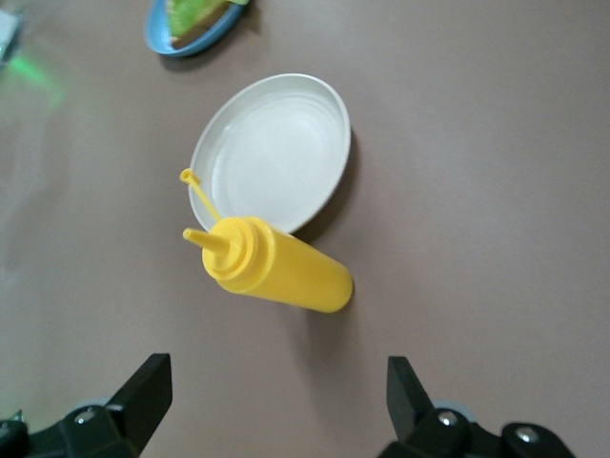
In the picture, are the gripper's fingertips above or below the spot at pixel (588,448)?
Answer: above
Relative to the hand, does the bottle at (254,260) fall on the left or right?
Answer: left
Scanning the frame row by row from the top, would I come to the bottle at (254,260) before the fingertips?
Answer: yes
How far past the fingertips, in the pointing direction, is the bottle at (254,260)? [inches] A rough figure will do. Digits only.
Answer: 2
